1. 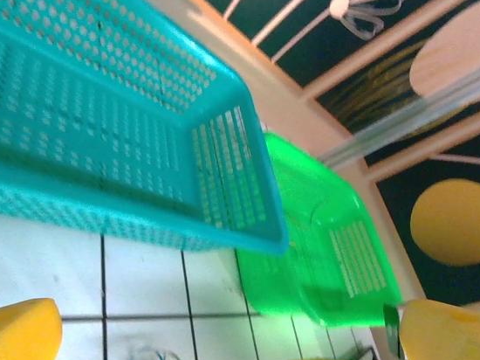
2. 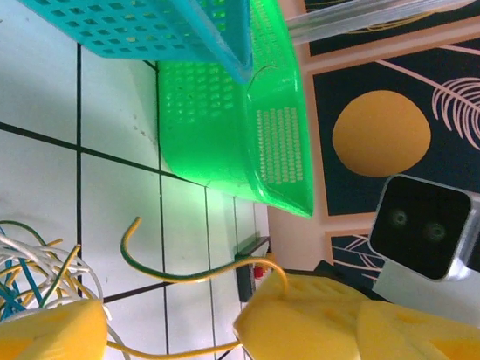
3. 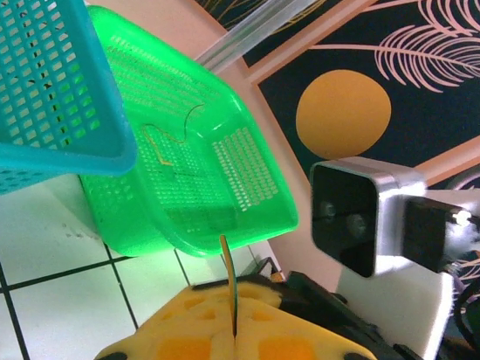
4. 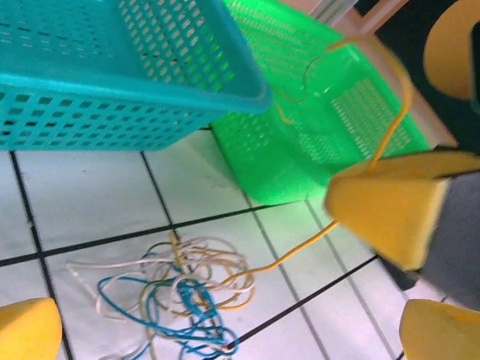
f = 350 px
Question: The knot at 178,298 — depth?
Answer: Around 24.4 cm.

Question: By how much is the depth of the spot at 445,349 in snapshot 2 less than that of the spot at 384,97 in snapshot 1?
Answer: 69.5 cm.

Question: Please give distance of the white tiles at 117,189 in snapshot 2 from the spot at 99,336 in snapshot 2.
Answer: Around 17.7 cm.

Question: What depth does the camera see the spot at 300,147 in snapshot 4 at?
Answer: Around 27.2 cm.

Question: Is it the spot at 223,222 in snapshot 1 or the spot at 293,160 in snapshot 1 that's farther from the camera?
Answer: The spot at 293,160 in snapshot 1.

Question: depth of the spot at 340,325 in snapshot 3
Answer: Around 14.2 cm.

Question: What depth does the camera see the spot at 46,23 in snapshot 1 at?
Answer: Around 33.8 cm.

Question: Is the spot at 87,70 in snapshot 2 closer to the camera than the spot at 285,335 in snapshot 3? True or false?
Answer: False.

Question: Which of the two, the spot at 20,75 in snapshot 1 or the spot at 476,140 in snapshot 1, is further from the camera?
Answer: The spot at 476,140 in snapshot 1.

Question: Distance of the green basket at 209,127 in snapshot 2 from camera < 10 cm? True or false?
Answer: False.

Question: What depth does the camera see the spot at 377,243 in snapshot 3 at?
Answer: Around 13.2 cm.

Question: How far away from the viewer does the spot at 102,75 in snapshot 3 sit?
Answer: Around 26.2 cm.

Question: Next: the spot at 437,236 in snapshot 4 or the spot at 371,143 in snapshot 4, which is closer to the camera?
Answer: The spot at 437,236 in snapshot 4.

